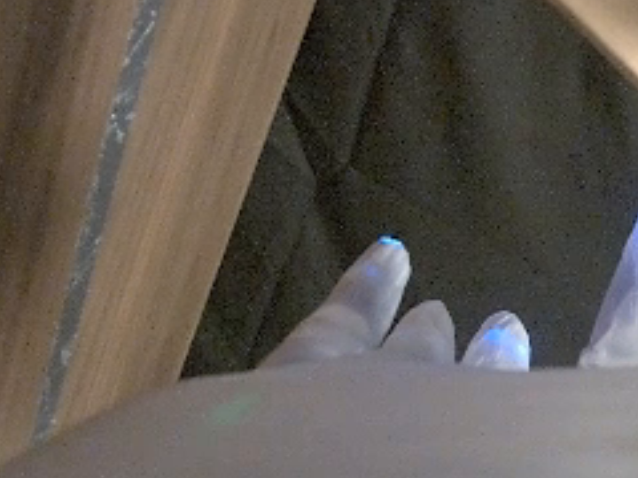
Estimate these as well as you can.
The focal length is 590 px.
Input: What's the z-distance of the point at 322,22 from the camera?
Output: About 47.9 cm
Input: How much distance separates the camera from the point at 35,104?
Output: About 20.0 cm
Input: What's the distance to the point at 381,65 from the camera position?
Output: About 47.9 cm
